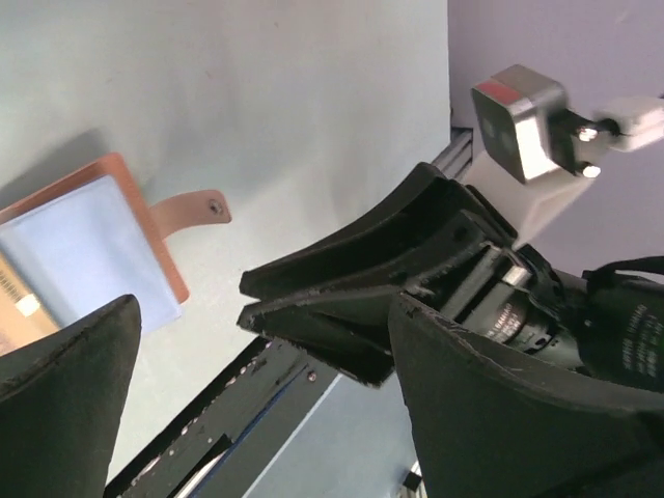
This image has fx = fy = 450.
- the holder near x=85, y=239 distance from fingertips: 13 centimetres
